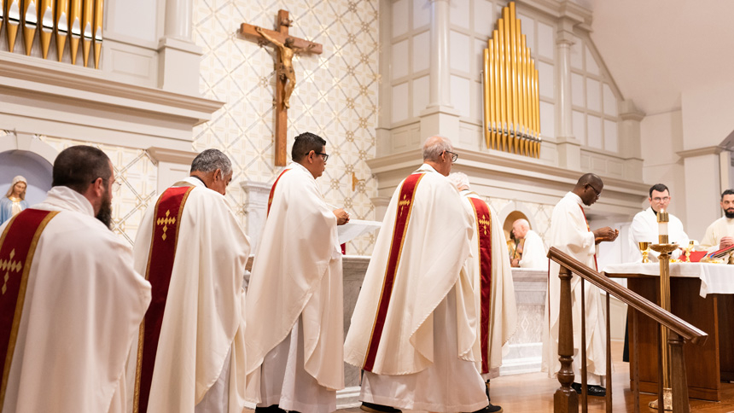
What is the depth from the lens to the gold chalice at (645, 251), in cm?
518.4
